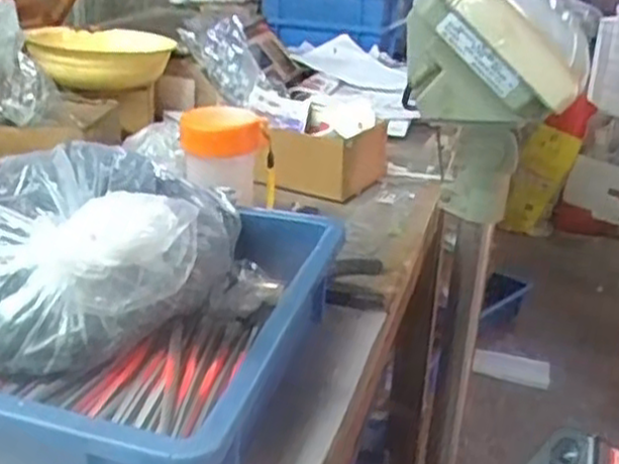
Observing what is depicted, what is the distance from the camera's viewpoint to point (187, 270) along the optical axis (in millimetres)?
455

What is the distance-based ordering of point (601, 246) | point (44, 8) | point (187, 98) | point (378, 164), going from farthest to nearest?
point (601, 246)
point (44, 8)
point (187, 98)
point (378, 164)

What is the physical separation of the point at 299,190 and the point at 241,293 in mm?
333

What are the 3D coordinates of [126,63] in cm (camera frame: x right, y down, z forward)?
(-24.4, -22.6, 101.8)

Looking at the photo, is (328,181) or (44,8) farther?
(44,8)

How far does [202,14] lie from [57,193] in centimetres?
118.7

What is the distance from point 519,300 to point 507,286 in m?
0.043

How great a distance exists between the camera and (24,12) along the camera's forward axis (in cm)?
138.3

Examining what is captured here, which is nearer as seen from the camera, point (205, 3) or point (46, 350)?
point (46, 350)

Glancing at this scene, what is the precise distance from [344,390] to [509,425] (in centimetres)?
113.1

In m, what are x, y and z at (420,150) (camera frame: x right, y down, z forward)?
(0.143, -0.105, 0.998)

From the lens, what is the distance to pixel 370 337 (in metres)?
0.607

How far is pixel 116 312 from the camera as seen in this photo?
0.425 meters

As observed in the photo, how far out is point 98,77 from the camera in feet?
3.269

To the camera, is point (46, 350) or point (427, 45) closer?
point (46, 350)

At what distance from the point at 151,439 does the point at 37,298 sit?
115mm

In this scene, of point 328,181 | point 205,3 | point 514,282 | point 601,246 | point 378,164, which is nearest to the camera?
point 328,181

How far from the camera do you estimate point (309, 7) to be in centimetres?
158.1

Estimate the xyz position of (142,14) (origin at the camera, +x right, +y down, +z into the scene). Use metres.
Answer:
(-0.348, -0.455, 1.595)

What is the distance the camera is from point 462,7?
0.606 metres

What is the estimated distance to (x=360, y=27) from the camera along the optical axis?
1.554 m

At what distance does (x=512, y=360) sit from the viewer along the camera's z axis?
1724mm

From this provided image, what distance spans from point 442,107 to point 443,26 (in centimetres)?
7.9
